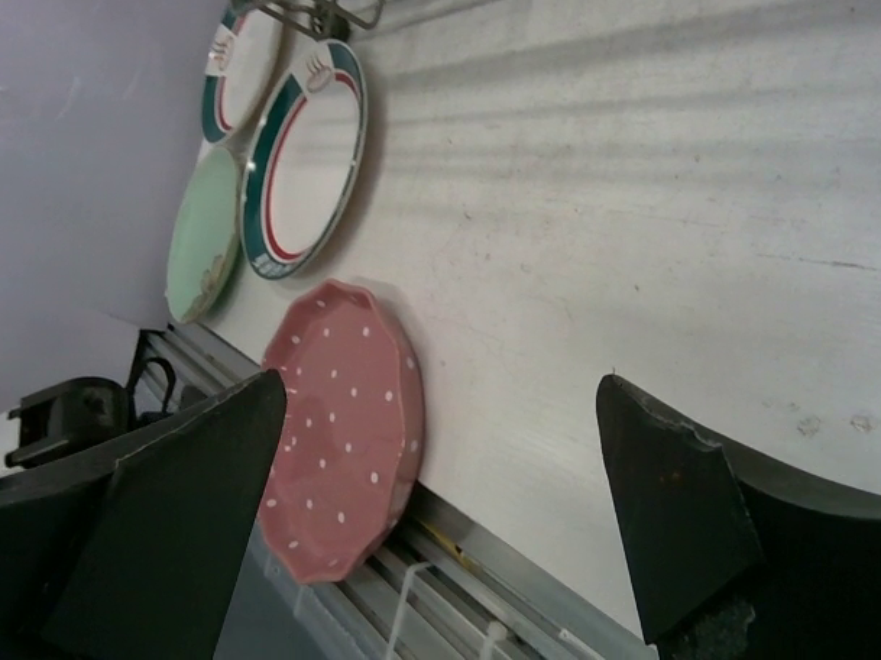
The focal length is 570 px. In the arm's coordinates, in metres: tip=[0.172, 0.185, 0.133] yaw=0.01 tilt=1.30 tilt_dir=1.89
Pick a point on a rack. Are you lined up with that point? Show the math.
Rack: pixel (320, 0)
Where the gripper would land if lowered vertically: (665, 418)
Offset right in the picture ≈ -0.195 m
Offset up in the picture ≈ 0.304 m
Picture right, in the arm's axes = (cos(yaw), sin(yaw)) = (cos(0.01), sin(0.01)) = (1.000, 0.010)
Picture up, in the arm's axes = (-sin(yaw), cos(yaw)) = (-0.010, 1.000)
Move = offset right * picture right + offset up * picture up = -0.195 * (1.000, 0.010) + 0.304 * (-0.010, 1.000) = (-0.198, 0.302) m
Goal = tip + move = (0.172, 0.185) + (-0.198, 0.302) = (-0.026, 0.487) m
Length of the move = sqrt((-0.198)^2 + 0.302^2) = 0.361 m
Lined up (within 0.02 m)? 0.361 >= 0.02, so no
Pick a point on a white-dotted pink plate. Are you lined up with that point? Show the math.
White-dotted pink plate: pixel (349, 453)
Where the gripper would land if lowered vertically: (665, 418)
Offset right in the picture ≈ -0.212 m
Offset up in the picture ≈ -0.008 m
Picture right, in the arm's axes = (cos(yaw), sin(yaw)) = (cos(0.01), sin(0.01)) = (1.000, 0.010)
Picture up, in the arm's axes = (-sin(yaw), cos(yaw)) = (-0.010, 1.000)
Move = offset right * picture right + offset up * picture up = -0.212 * (1.000, 0.010) + (-0.008) * (-0.010, 1.000) = (-0.212, -0.010) m
Goal = tip + move = (0.172, 0.185) + (-0.212, -0.010) = (-0.040, 0.175) m
Length of the move = sqrt((-0.212)^2 + (-0.010)^2) = 0.212 m
Lined up (within 0.02 m)? 0.212 >= 0.02, so no
